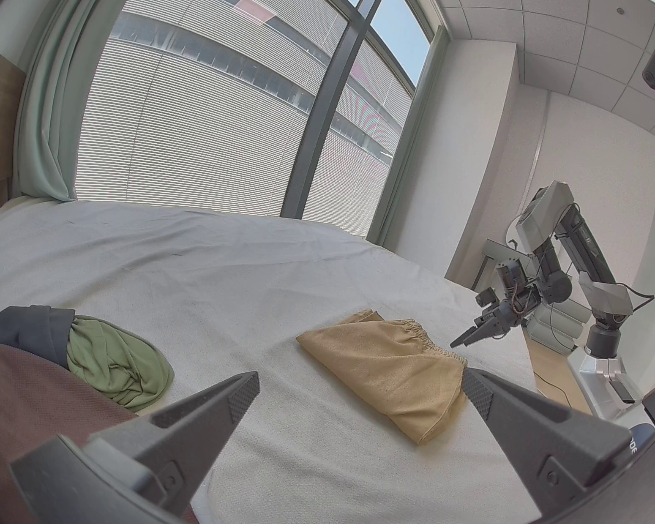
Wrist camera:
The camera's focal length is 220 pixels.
Input: Camera-wise, the surface at 469,113 or the surface at 449,380, which is closer? Return JSON.
Output: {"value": "surface at 449,380"}
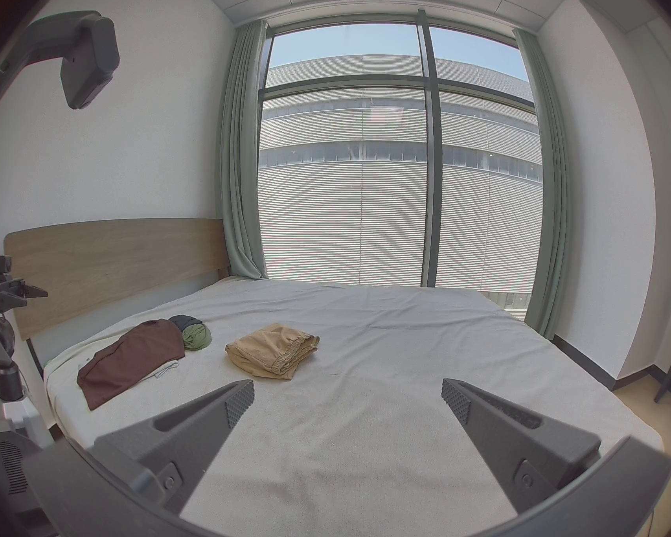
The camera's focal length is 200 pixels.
Input: Camera-wise, the surface at 407,281 or the surface at 293,407, which is closer? Return JSON.
Output: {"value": "surface at 293,407"}
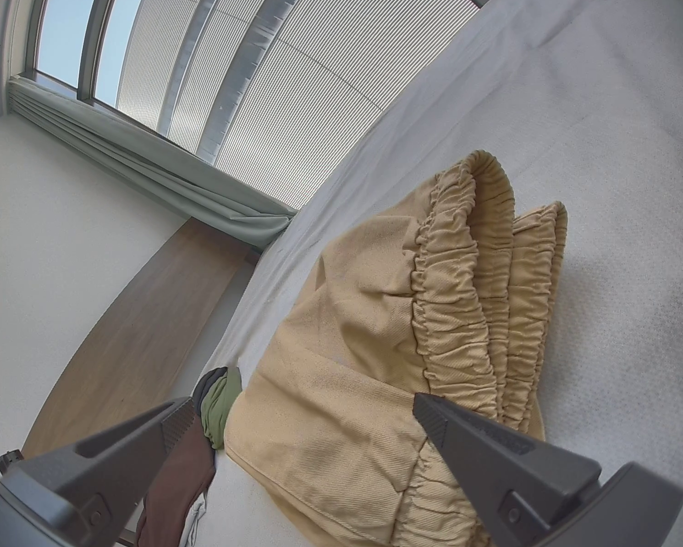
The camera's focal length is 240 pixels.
Input: Camera-wise, the surface at 143,270 or the surface at 158,446, which is closer? Return JSON.
Output: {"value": "surface at 158,446"}
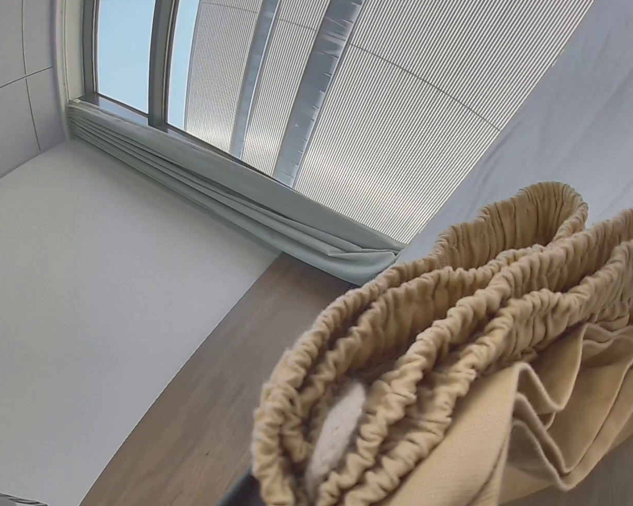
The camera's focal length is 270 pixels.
Input: Camera-wise, the surface at 521,112 or the surface at 180,249, which is closer? Return JSON.
Output: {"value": "surface at 521,112"}
